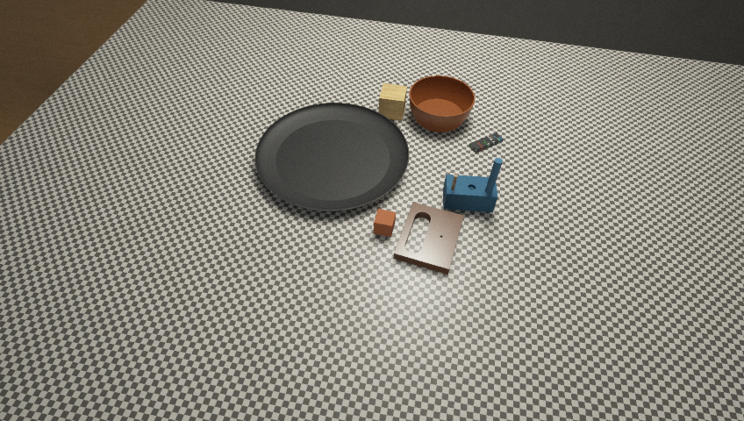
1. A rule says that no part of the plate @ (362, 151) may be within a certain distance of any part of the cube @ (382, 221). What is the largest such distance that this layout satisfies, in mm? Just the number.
23
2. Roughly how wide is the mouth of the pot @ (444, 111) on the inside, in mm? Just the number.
120
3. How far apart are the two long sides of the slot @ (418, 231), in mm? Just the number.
26
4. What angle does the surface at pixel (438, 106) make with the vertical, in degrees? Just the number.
90
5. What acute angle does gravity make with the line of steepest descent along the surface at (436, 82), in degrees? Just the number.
10
